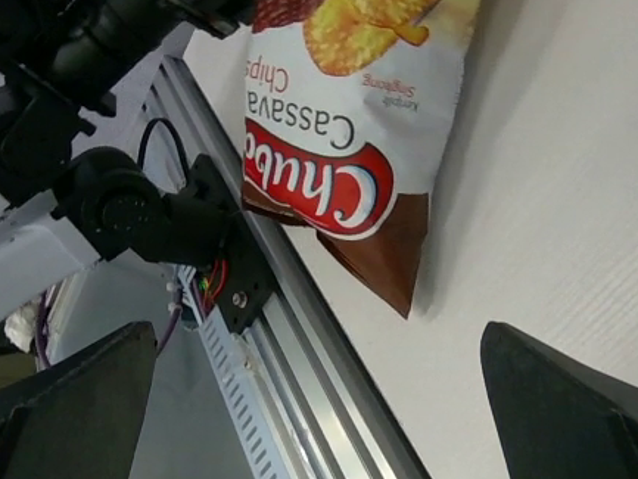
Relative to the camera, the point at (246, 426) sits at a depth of 477 mm.
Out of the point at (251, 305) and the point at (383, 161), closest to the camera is the point at (383, 161).
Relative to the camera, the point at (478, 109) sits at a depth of 347 mm.
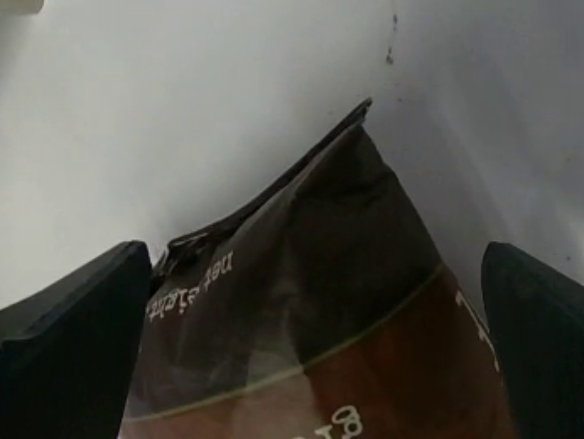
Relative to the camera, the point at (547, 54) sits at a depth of 153 mm.
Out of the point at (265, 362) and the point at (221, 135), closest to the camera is the point at (265, 362).
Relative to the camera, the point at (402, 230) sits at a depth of 145 mm.
